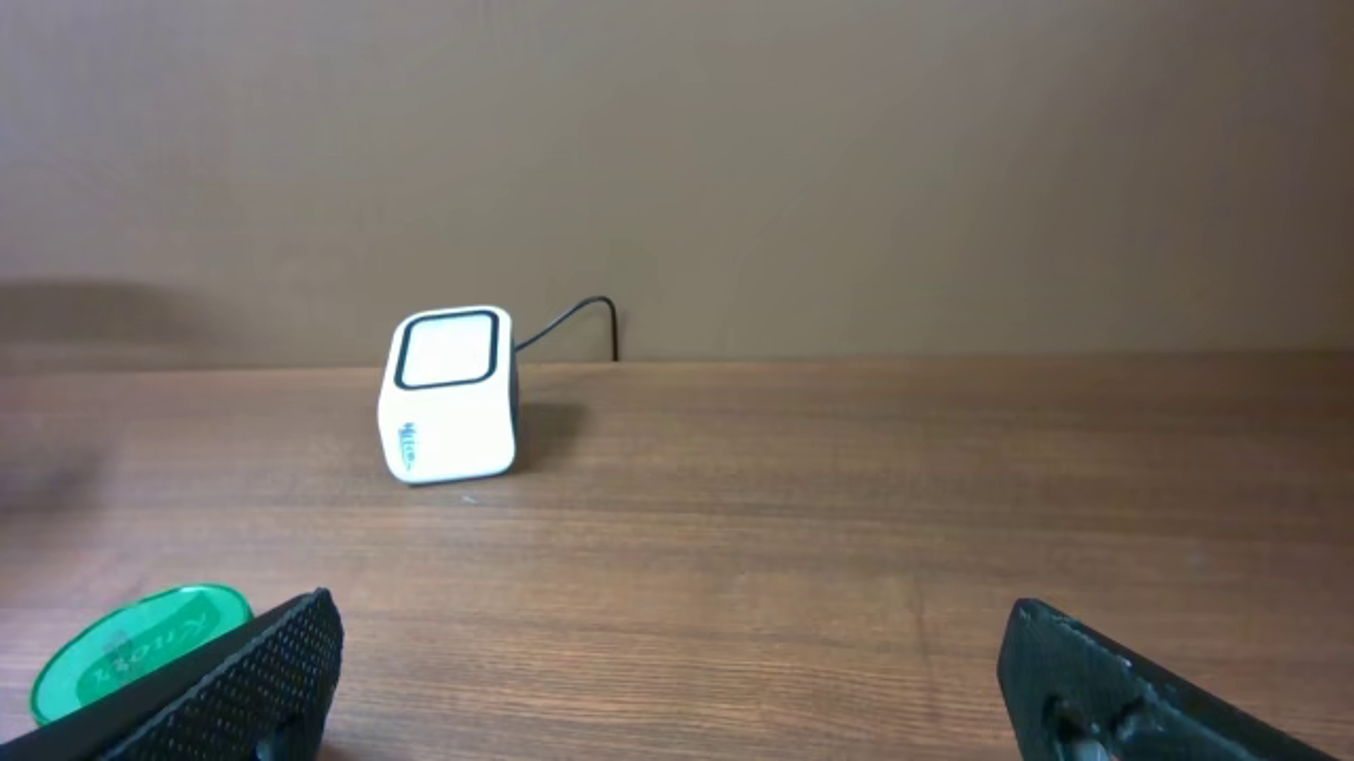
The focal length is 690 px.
(1) How far away from the viewer does the white scanner sit? Measure in mm.
Solution: 467 mm, roughly.
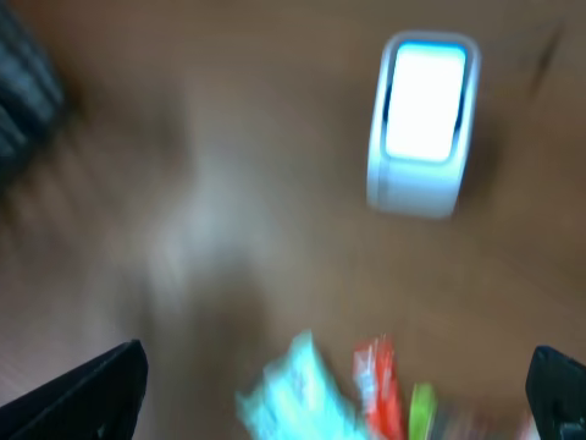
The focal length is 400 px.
(2) How far away from the viewer does the white scanner sit? Measure in mm.
Solution: 357 mm, roughly.
